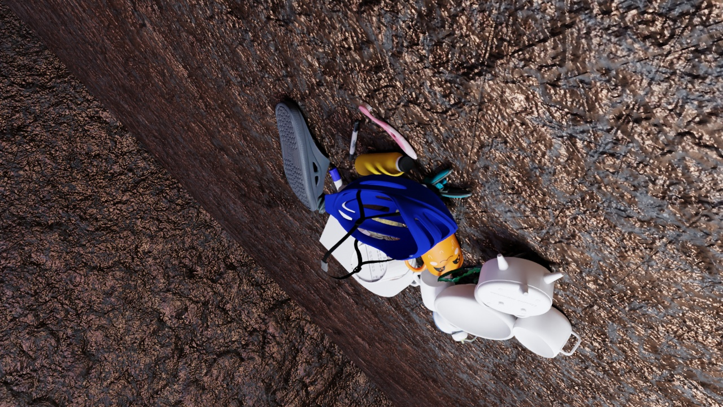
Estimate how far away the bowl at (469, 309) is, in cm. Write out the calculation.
Edges: (445, 288), (508, 339)
True size parallel to the image plane ~ 17.2 cm
Size in the image = sqrt((508 - 445)**2 + (339 - 288)**2) = 81 px
Focal length ~ 520 px
Depth = focal length * true size / size in the image = 520 * 17.2 / 81 = 110.4 cm
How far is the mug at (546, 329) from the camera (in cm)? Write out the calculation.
Edges: (514, 335), (578, 335)
True size parallel to the image plane ~ 12.2 cm
Size in the image = 578 - 514 = 64 px
Depth = focal length * true size / size in the image = 520 * 12.2 / 64 = 99.1 cm
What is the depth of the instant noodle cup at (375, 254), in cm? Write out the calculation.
Edges: (353, 251), (407, 274)
True size parallel to the image plane ~ 12.8 cm
Size in the image = sqrt((407 - 353)**2 + (274 - 251)**2) = 59 px
Depth = focal length * true size / size in the image = 520 * 12.8 / 59 = 112.8 cm
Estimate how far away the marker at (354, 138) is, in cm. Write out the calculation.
Edges: (357, 119), (350, 160)
True size parallel to the image plane ~ 8.2 cm
Size in the image = sqrt((357 - 350)**2 + (160 - 119)**2) = 42 px
Depth = focal length * true size / size in the image = 520 * 8.2 / 42 = 101.5 cm
